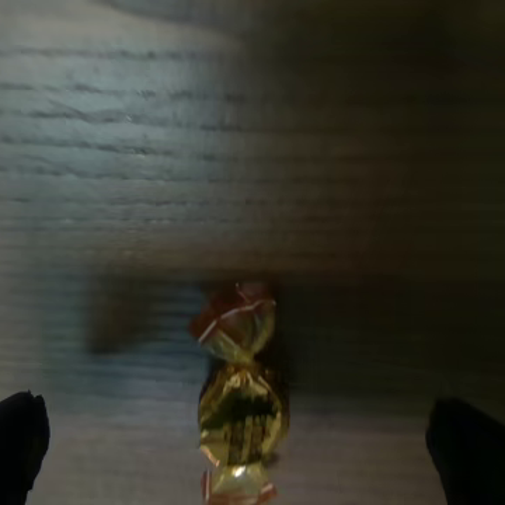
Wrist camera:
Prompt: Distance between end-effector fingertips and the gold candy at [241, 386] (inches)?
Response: 0.1

